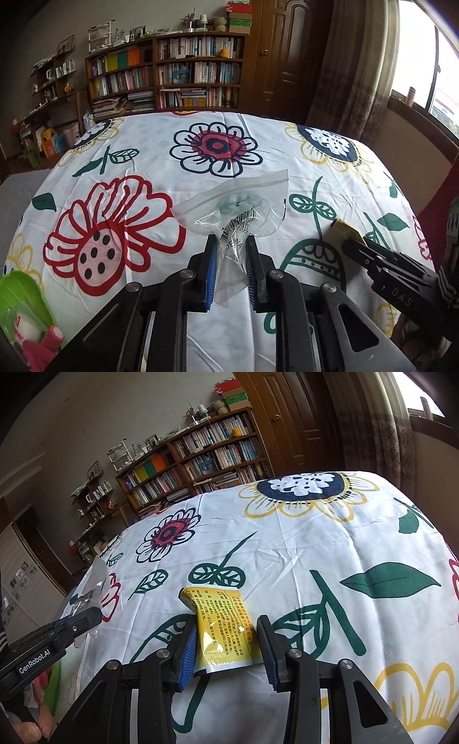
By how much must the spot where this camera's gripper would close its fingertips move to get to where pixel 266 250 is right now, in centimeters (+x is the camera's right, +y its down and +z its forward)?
(3.6, 2.1, 3.4)

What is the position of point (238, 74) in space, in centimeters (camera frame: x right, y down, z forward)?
(7.4, -109.6, 133.8)

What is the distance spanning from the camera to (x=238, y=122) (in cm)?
33.6

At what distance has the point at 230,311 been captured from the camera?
125 mm

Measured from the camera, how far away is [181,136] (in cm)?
29.2

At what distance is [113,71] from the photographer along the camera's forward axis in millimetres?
1118

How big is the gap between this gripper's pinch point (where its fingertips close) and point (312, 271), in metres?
0.096

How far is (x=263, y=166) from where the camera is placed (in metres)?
0.252

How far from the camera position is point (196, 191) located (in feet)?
0.684

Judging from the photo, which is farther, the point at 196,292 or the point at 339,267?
the point at 339,267

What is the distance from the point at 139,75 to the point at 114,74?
0.943 feet

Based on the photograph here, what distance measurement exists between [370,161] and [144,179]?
46.6 cm

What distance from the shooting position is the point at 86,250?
0.453ft

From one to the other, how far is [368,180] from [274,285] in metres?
0.328

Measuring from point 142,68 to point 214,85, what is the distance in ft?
2.391

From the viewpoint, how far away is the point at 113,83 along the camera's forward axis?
123.4cm

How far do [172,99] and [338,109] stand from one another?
5.079 ft

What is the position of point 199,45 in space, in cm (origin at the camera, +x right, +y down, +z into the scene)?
(-26.9, -129.8, 111.2)

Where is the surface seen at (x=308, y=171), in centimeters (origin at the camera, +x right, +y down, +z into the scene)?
(12.3, -3.6, 25.8)

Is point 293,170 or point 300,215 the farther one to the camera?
point 293,170

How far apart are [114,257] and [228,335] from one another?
0.129 metres

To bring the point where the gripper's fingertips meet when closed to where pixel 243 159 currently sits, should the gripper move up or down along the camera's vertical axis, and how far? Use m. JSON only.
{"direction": "up", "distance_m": 0.086}

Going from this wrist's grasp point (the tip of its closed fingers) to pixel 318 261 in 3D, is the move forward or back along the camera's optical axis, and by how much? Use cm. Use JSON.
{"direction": "forward", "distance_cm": 3.0}

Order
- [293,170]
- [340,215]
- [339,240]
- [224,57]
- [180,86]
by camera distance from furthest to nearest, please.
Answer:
[180,86] → [224,57] → [293,170] → [340,215] → [339,240]

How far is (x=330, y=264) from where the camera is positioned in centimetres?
15.7

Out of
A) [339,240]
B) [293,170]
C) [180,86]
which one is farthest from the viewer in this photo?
[180,86]

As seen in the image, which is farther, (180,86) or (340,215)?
(180,86)
